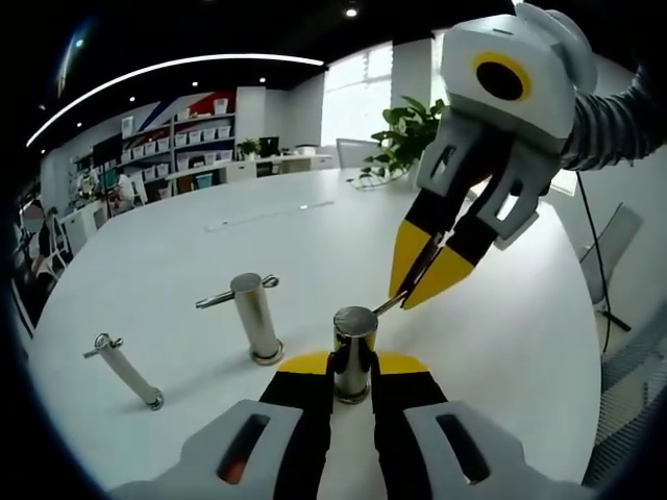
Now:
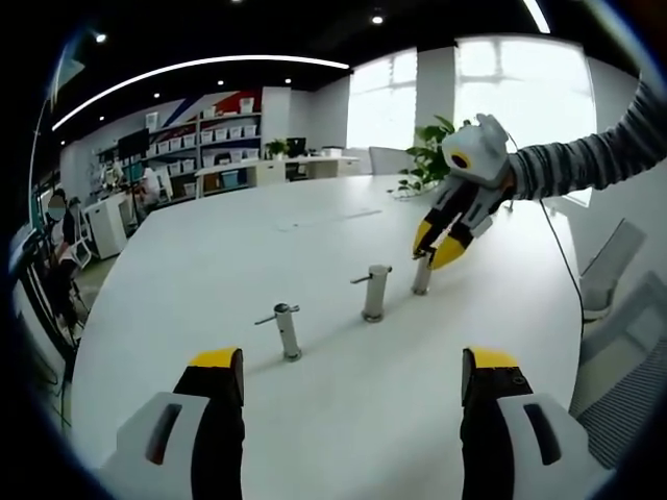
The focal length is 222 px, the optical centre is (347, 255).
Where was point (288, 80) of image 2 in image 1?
[262, 79]
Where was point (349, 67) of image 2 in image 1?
[324, 63]
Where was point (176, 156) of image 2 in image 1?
[151, 161]
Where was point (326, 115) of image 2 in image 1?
[301, 113]
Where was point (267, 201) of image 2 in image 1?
[214, 199]
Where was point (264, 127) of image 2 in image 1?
[238, 128]
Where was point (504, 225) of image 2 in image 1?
hidden
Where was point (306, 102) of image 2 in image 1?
[281, 101]
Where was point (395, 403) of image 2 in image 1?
out of view
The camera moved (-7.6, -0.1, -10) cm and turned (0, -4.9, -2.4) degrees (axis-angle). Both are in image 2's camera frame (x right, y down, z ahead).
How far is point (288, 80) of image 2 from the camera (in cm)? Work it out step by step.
Match in image 1: (262, 79)
Lens distortion: too large to triangulate
Depth: about 403.3 cm
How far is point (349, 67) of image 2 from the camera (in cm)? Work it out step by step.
Match in image 1: (324, 63)
Lens distortion: too large to triangulate
Depth: about 332.6 cm
